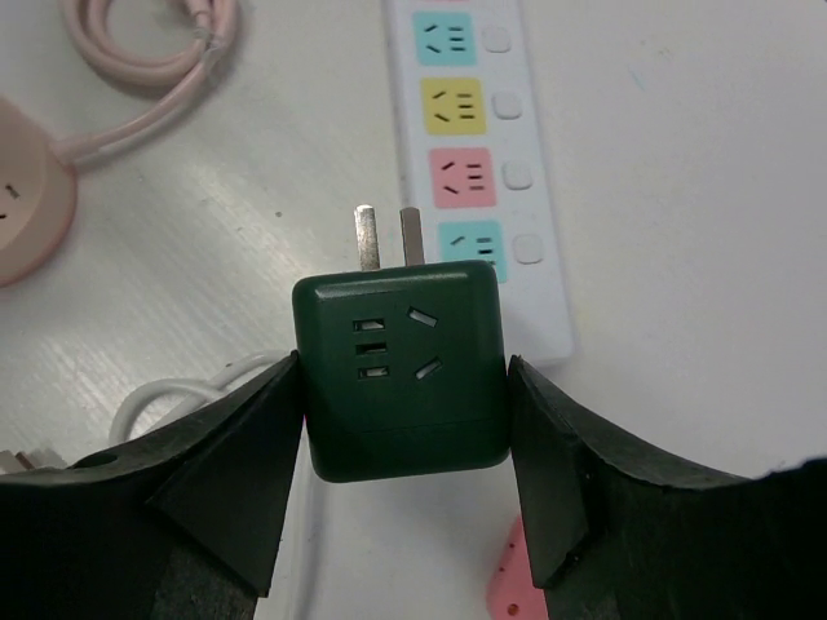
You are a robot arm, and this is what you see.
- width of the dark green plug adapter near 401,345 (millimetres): 53
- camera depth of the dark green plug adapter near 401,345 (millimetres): 134
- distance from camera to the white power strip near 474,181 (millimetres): 272
